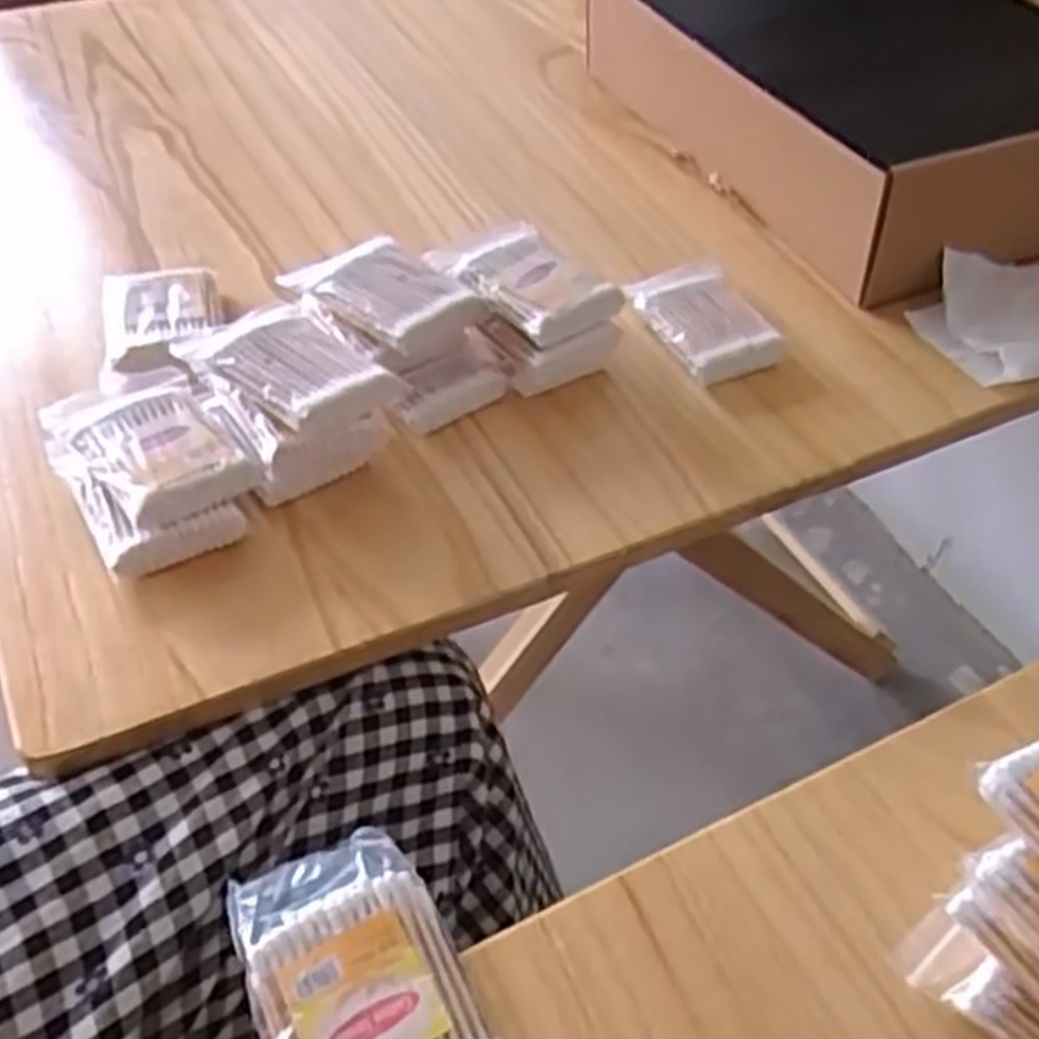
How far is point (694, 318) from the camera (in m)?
0.568
